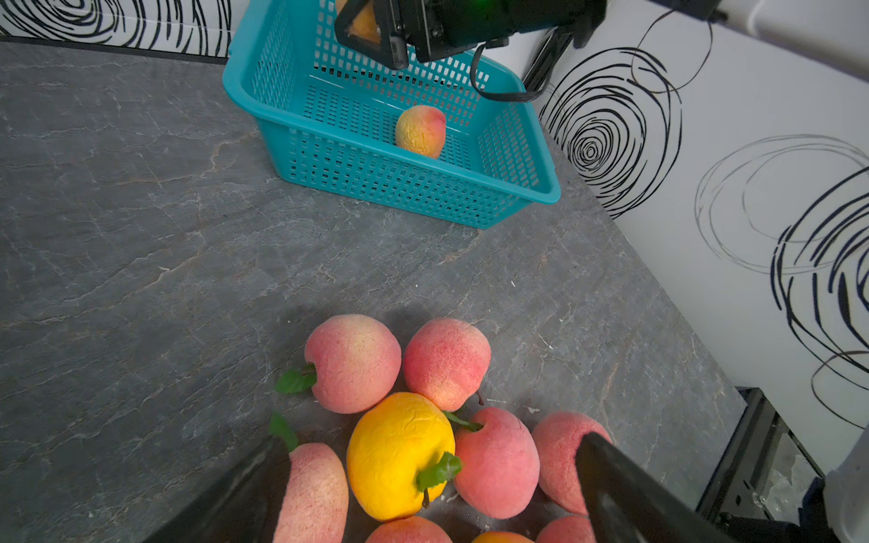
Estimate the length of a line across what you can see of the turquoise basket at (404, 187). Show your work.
Physical span ≈ 35.9 cm
Edge pixels: (225, 69), (549, 151)
Span in the image = sqrt((549 - 225)^2 + (151 - 69)^2) = 334 px
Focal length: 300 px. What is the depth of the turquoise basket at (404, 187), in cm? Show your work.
Depth = focal length * physical span / span in the image = 300 * 35.9 / 334 = 32.2 cm
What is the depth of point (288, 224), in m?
0.323
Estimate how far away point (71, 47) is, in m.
0.344
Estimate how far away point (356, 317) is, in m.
0.242
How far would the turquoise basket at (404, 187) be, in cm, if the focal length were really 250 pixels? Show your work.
Depth = focal length * physical span / span in the image = 250 * 35.9 / 334 = 26.9 cm
